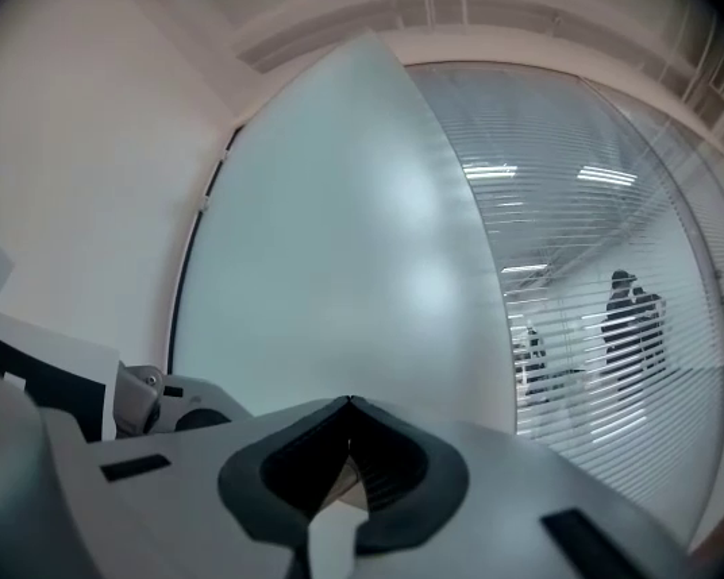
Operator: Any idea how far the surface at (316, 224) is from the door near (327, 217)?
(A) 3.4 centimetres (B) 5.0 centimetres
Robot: A
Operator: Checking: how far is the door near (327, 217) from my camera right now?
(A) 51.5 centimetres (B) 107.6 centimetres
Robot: A
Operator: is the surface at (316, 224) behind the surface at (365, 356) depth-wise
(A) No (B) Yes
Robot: B
